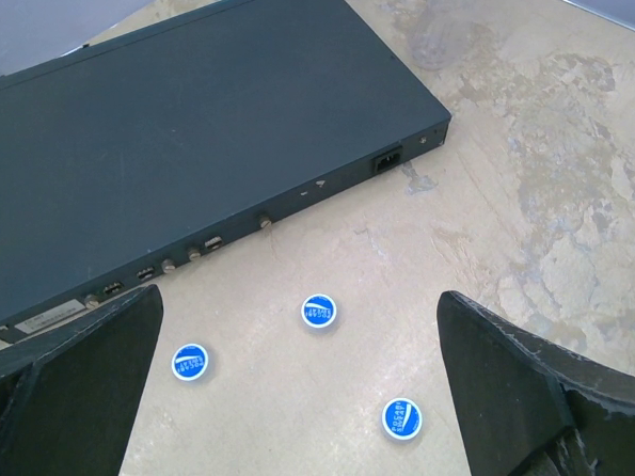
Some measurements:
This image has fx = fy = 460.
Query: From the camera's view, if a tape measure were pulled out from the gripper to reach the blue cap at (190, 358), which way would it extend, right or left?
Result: left
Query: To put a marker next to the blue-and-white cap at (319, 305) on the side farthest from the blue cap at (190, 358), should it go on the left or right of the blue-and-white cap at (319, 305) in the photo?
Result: right
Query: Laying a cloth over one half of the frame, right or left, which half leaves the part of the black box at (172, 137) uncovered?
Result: right
